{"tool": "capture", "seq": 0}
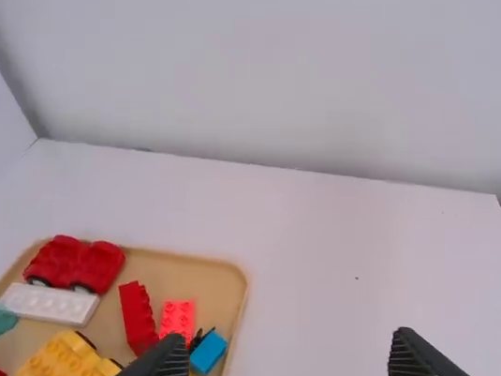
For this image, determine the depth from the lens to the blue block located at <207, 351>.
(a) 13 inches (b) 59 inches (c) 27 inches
a

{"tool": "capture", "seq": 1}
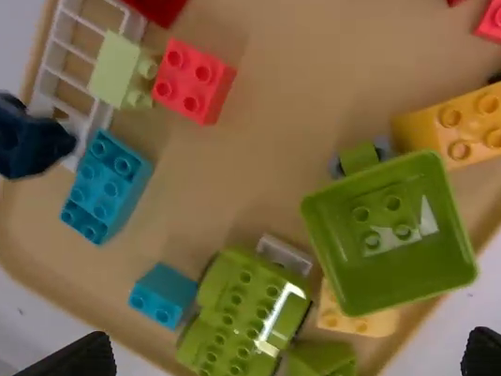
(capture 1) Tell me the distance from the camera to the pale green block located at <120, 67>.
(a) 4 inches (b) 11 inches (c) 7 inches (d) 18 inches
c

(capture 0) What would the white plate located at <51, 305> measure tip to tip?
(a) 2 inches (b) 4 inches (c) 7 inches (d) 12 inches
b

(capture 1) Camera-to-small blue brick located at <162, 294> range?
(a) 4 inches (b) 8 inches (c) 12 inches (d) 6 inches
b

